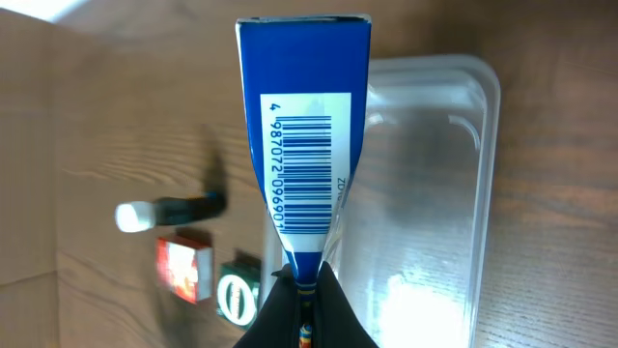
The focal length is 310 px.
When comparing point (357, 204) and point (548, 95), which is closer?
point (548, 95)

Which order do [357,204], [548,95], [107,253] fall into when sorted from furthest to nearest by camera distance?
[107,253] > [357,204] > [548,95]

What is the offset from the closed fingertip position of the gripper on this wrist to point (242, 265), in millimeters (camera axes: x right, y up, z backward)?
(-75, -76, -279)

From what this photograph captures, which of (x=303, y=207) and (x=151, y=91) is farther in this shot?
(x=151, y=91)

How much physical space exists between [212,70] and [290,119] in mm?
357

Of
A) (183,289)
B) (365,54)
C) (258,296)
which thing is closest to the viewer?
(365,54)

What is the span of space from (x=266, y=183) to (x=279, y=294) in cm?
2.7

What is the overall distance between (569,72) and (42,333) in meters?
1.082

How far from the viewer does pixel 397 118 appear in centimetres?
26.2

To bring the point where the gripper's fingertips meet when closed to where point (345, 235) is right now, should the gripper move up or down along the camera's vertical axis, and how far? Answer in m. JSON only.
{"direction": "down", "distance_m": 0.024}

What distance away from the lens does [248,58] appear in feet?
0.235

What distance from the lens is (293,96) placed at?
0.243 feet

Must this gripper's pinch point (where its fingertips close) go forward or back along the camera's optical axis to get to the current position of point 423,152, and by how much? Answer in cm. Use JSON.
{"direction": "forward", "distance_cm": 15.7}

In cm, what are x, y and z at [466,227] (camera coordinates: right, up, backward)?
(12.2, -4.2, -23.6)

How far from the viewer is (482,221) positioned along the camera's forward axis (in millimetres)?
230

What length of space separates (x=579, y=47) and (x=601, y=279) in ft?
0.477

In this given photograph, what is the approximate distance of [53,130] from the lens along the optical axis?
727mm

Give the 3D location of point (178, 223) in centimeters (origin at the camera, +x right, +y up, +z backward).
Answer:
(-13.9, -5.5, -34.0)

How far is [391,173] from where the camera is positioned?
0.267 metres

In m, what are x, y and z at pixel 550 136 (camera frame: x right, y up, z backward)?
(0.162, 0.024, -0.205)

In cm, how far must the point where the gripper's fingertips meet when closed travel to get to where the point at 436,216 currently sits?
18.5

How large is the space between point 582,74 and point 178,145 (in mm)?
434

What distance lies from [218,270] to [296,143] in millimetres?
371

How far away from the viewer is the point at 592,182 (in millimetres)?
194

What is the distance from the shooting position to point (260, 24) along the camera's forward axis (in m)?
0.069

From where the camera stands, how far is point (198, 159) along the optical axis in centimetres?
41.8
